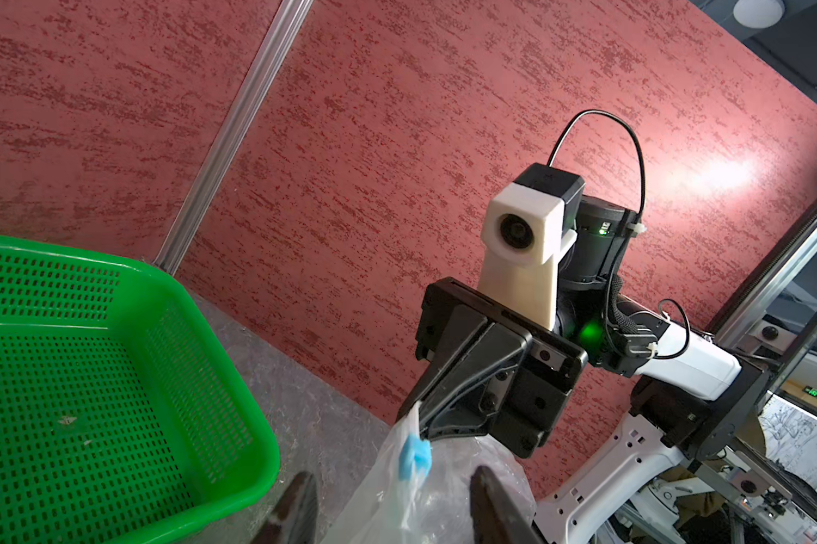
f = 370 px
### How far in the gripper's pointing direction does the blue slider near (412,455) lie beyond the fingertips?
Roughly 1.2in

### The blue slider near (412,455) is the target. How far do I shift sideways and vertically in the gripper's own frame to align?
0.3in to the right and 1.0in down

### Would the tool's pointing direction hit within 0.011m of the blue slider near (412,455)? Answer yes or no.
No

